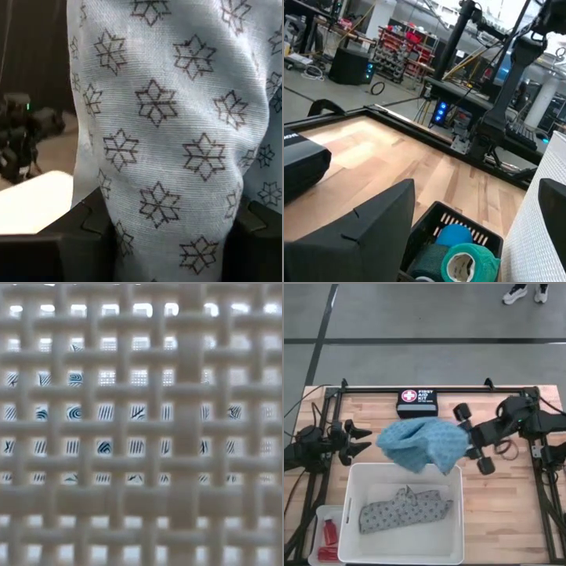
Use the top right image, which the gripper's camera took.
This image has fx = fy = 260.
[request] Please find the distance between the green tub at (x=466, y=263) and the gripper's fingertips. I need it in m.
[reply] 0.190 metres
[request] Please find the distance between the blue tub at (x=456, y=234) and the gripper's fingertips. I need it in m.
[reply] 0.246 metres
